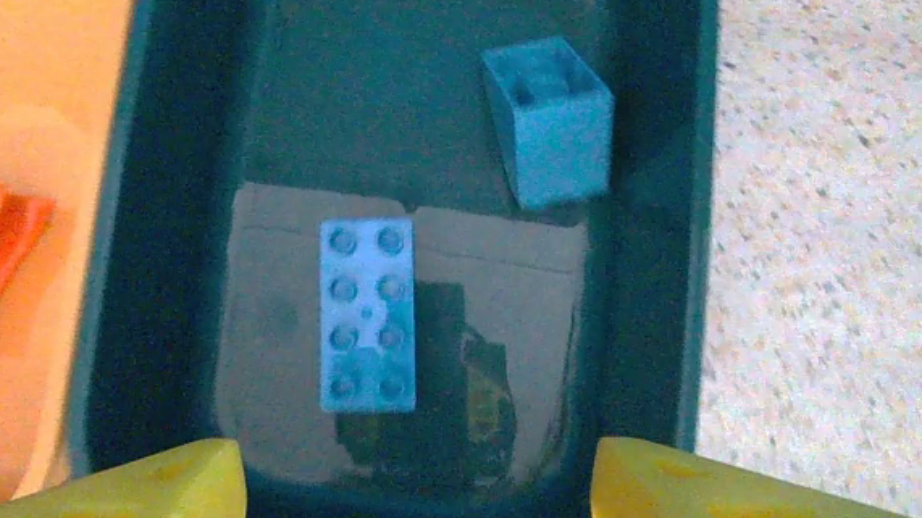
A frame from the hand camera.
in this photo, which way does the dark teal tray at pixel <657, 165> have to slide to end up at the orange-yellow tray at pixel <2, 36>: right or left?
left
Moving the flat light blue brick at pixel <368, 315> toward the light blue block at pixel <548, 120>: is that a move to the left or to the right in this view?
right
